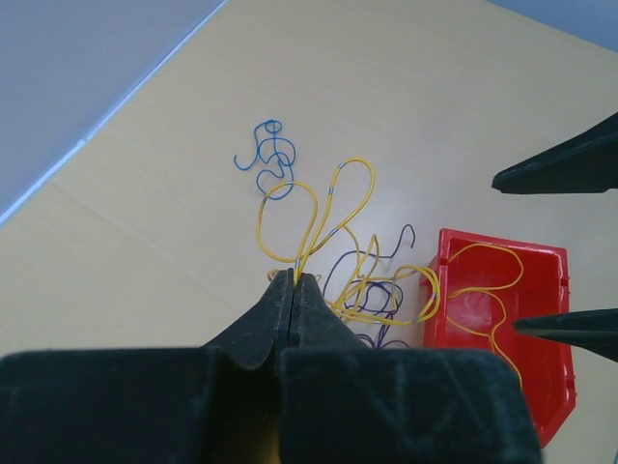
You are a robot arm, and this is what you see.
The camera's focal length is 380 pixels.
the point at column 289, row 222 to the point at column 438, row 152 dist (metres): 0.215
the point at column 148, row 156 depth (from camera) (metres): 0.492
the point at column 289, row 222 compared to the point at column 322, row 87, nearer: point at column 289, row 222
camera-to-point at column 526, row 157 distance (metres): 0.483
